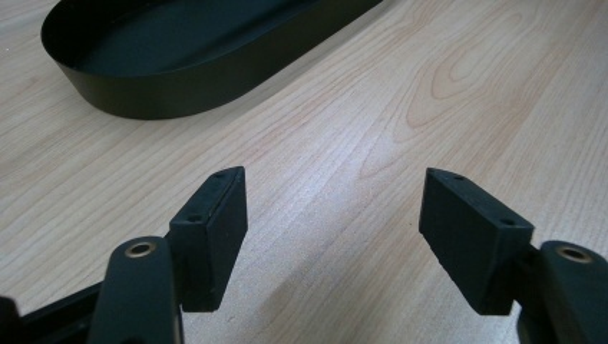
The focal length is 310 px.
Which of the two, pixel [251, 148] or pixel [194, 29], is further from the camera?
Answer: Pixel [194, 29].
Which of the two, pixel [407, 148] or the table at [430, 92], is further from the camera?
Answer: The table at [430, 92].
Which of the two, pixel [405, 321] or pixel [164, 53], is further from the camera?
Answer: Pixel [164, 53].
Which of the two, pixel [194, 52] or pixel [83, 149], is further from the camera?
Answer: Pixel [194, 52].
